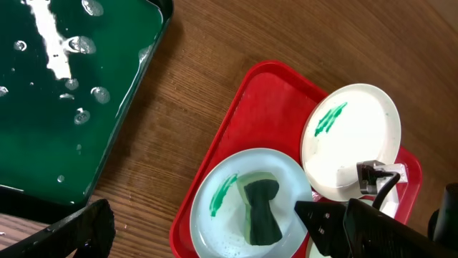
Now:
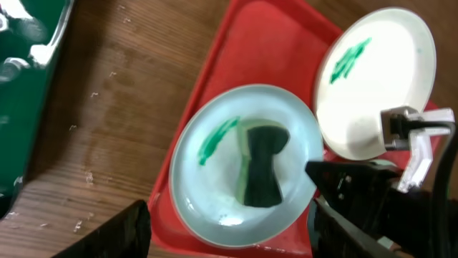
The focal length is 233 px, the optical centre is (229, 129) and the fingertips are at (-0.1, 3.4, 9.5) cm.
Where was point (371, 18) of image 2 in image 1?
[346, 88]
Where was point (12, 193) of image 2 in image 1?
[81, 203]
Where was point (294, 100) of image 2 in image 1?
[283, 156]
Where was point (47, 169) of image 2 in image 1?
[101, 186]
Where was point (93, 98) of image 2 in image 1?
[141, 135]
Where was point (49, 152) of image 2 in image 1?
[105, 173]
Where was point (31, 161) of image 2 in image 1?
[97, 181]
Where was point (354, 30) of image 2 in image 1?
[333, 96]
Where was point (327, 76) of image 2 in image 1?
[312, 130]
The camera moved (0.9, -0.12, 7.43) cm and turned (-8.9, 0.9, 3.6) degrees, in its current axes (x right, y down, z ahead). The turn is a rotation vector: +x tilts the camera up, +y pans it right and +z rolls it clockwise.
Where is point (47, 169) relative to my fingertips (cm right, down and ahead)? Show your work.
In image 1: (101, 186)
Lens distortion: small
Corrected for the turn = (101, 186) rotated by (8.9, -0.9, -3.6) degrees = (102, 157)
Disparity in x = 102 − 47 = 55 px
Pixels from centre = 102 − 229 = -127 px
Depth = (focal length × move right − pixels from centre × move ahead) ÷ disparity = (233 × 0.9 − (-127) × 7.43) ÷ 55 = (209.7 − (-943.61)) ÷ 55 = 1153.31 ÷ 55 = 21.0 cm
Right of the camera ≈ -16.6 cm
Down from the camera ≈ 3.6 cm
Offset = (right, down, depth) − fingertips = (-16.6, 3.6, 21.0) − (-0.1, 3.4, 9.5) = (-16.5, 0.2, 11.5) cm
Between the fingers? no
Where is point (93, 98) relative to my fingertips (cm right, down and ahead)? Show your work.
In image 1: (141, 135)
Lens distortion: small
Corrected for the turn = (141, 135) rotated by (8.9, -0.9, -3.6) degrees = (136, 104)
Disparity in x = 136 − 93 = 43 px
Pixels from centre = 136 − 229 = -93 px
Depth = (focal length × move right − pixels from centre × move ahead) ÷ disparity = (233 × 0.9 − (-93) × 7.43) ÷ 43 = (209.7 − (-690.99)) ÷ 43 = 900.69 ÷ 43 = 20.9 cm
Right of the camera ≈ -12.3 cm
Down from the camera ≈ -2.9 cm
Offset = (right, down, depth) − fingertips = (-12.3, -2.9, 20.9) − (-0.1, 3.4, 9.5) = (-12.2, -6.3, 11.4) cm
Between the fingers? no
